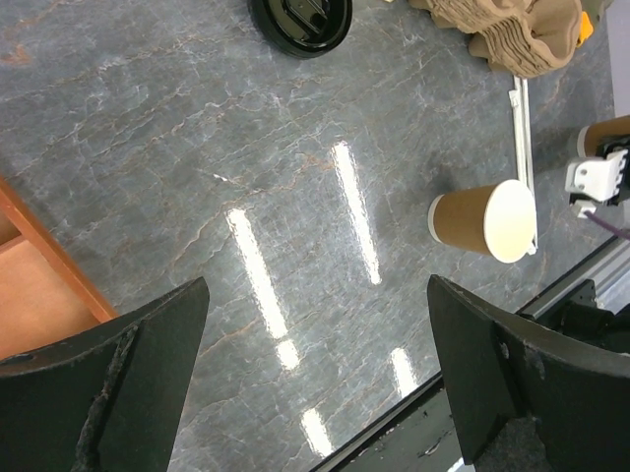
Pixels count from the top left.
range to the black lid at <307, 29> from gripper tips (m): 0.287
